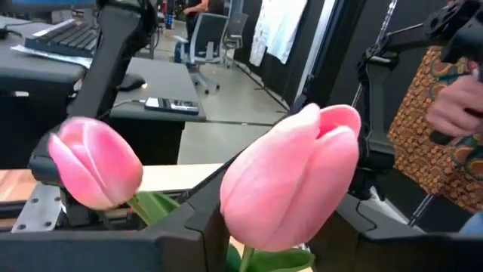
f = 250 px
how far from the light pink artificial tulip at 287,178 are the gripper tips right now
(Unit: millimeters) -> 46 mm
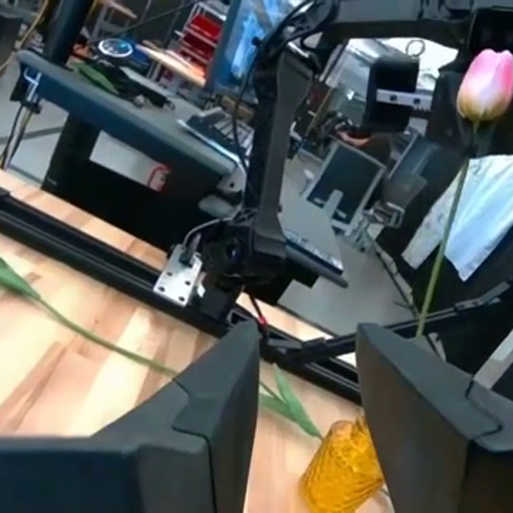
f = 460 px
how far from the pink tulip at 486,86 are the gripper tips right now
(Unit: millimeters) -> 284 mm
